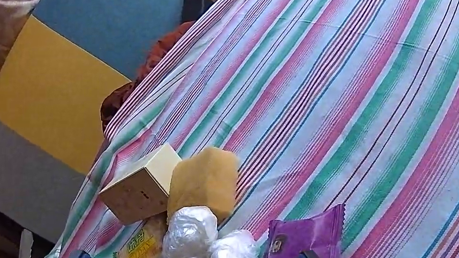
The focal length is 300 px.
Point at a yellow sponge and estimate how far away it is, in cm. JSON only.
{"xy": [205, 178], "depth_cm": 25.3}
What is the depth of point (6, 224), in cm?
112.4
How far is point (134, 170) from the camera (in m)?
0.291
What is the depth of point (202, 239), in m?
0.236
